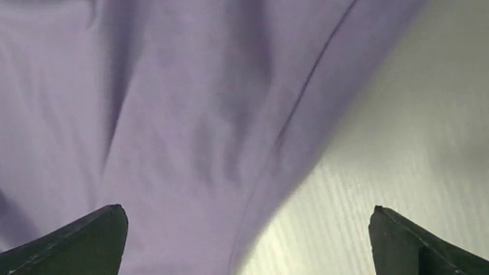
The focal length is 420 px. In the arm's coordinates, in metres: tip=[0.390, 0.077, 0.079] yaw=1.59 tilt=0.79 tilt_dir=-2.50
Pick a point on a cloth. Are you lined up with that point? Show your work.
Cloth: at (134, 72)
Where the gripper would land if lowered vertically: (312, 174)
Gap right in the image ≈ -0.114 m
Gap up in the image ≈ 0.047 m
Image right, in the arm's axes = (cos(yaw), sin(yaw)) = (cos(1.59), sin(1.59)) = (-0.019, 1.000)
Image up, in the arm's axes = (-sin(yaw), cos(yaw)) = (-1.000, -0.019)
Move = gap right × image right + gap up × image up = -0.114 × (-0.019, 1.000) + 0.047 × (-1.000, -0.019) = (-0.045, -0.115) m
Goal = tip + move = (0.390, 0.077) + (-0.045, -0.115) = (0.345, -0.038) m
Length of the move = √((-0.045)² + (-0.115)²) = 0.123 m
Lined up (within 0.02 m)? 0.123 ≥ 0.02, so no
